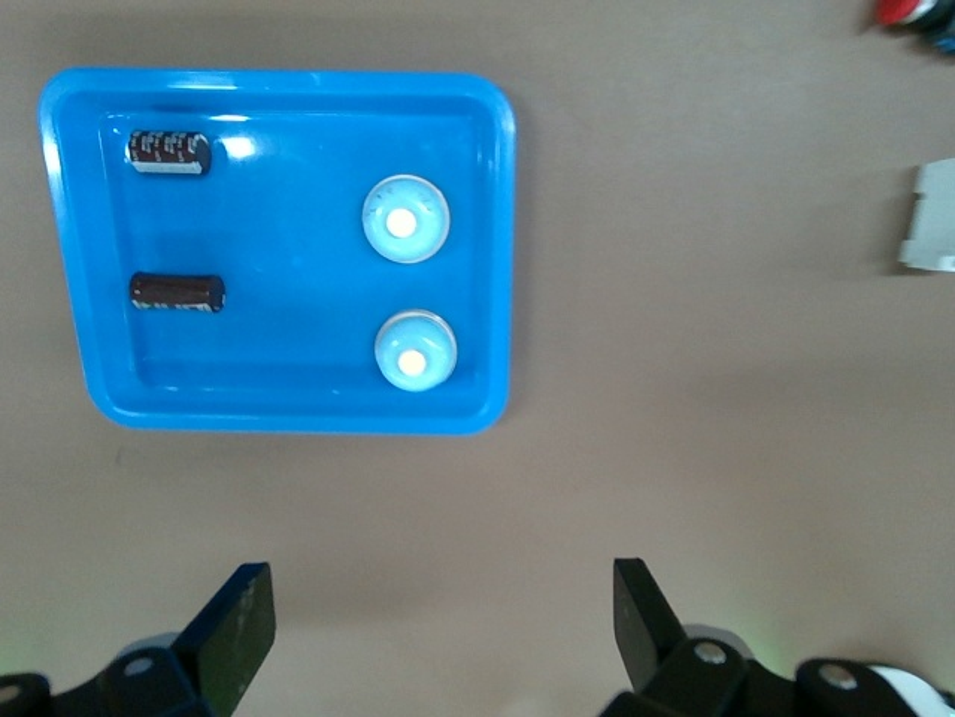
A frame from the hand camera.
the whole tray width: 13.0 in
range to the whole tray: 18.3 in
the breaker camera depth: 16.4 in
